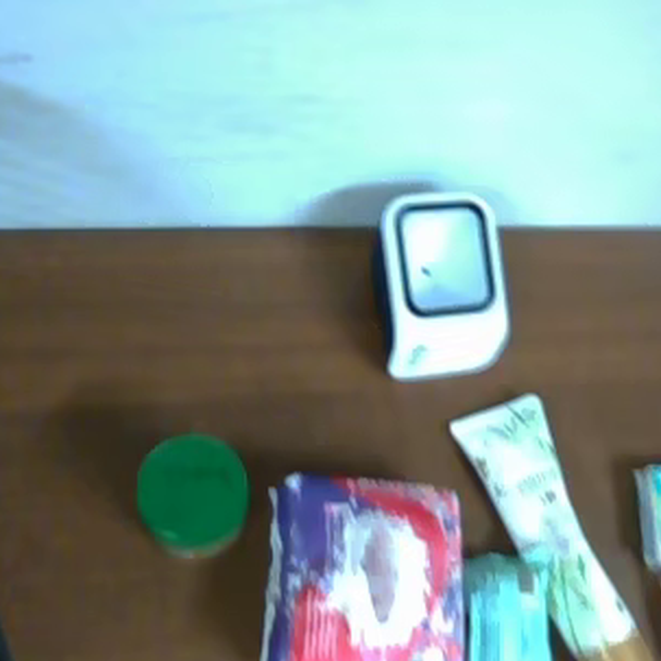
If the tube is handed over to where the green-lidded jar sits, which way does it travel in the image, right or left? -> left
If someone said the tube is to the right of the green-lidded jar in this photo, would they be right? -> yes
